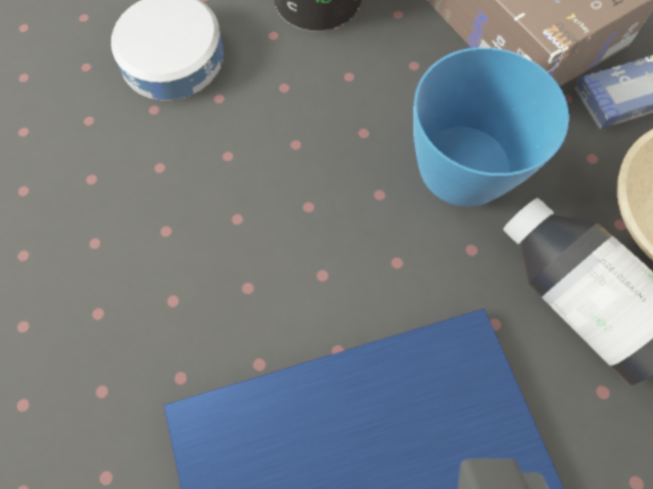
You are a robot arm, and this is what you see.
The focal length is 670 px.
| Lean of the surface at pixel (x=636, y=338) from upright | 51 deg |
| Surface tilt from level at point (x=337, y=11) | 90 deg |
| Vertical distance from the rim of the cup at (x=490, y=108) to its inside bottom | 7.8 cm |
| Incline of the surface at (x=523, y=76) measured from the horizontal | 83 deg |
